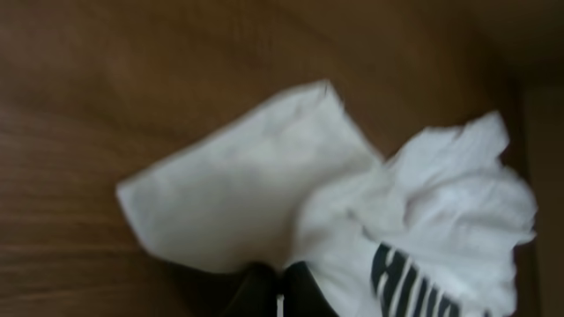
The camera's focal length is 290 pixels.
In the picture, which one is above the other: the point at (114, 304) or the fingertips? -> The fingertips.
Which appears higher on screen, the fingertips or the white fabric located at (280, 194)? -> The white fabric located at (280, 194).
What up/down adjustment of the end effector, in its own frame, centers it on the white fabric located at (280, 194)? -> 0.028 m down.
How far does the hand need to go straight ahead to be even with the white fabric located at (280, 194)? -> About 0.083 m.
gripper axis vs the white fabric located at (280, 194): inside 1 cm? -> no
